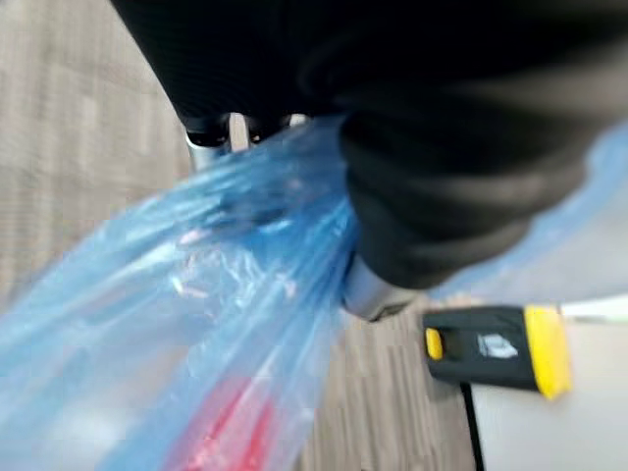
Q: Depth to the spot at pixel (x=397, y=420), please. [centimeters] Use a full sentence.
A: The spot at pixel (x=397, y=420) is at a depth of 98.9 centimeters.
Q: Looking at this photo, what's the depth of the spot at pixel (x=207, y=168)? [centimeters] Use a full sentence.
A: The spot at pixel (x=207, y=168) has a depth from the camera of 12.7 centimeters.
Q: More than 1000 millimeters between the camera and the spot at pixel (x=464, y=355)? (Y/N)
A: Y
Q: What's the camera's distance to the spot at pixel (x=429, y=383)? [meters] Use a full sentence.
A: In this image, the depth of the spot at pixel (x=429, y=383) is roughly 1.137 meters.
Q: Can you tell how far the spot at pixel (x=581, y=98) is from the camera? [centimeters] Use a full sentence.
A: Along the camera's viewing axis, the spot at pixel (x=581, y=98) is 4.1 centimeters out.
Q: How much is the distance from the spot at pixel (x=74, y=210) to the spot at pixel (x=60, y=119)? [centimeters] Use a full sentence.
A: The real-world distance between the spot at pixel (x=74, y=210) and the spot at pixel (x=60, y=119) is approximately 15.9 centimeters.
